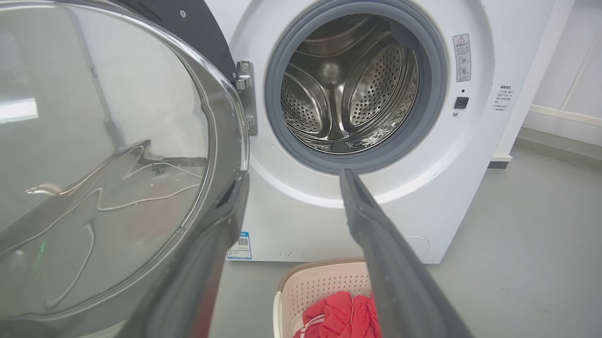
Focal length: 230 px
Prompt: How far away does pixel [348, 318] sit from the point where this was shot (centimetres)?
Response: 48.3 cm

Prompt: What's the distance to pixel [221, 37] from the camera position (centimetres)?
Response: 32.7 cm

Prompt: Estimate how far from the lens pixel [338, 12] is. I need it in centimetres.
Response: 37.5 cm

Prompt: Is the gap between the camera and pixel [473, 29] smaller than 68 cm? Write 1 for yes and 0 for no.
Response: 1

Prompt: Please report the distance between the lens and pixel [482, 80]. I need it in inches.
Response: 16.2 in

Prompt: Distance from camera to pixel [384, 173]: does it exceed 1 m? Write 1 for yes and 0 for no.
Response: 0

